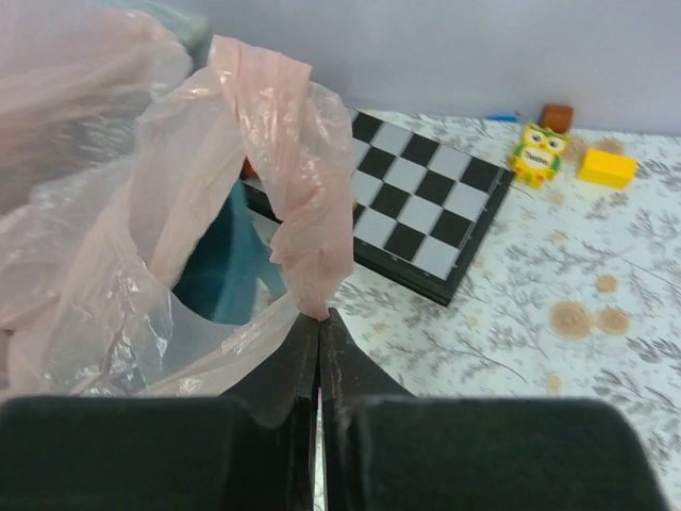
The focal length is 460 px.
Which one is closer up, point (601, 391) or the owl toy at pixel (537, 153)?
Point (601, 391) is the nearer one.

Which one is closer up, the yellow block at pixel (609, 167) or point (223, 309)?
Point (223, 309) is the nearer one.

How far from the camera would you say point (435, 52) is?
Maybe 49.5 cm.

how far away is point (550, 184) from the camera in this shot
It's roughly 52.8 cm from the lens.

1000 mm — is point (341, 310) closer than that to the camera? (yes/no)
Yes.

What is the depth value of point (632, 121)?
It's about 53.7 cm away.

